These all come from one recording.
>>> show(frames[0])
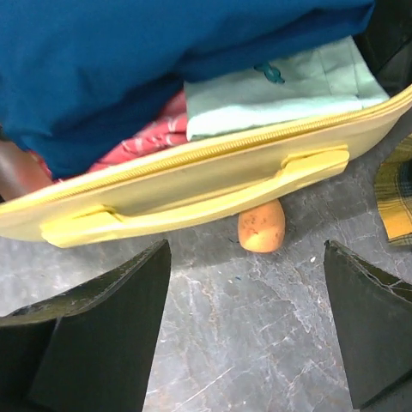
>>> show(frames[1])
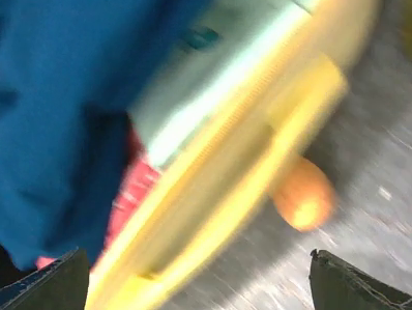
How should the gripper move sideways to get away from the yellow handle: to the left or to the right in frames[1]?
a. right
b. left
b. left
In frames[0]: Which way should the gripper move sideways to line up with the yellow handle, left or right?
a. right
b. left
b. left
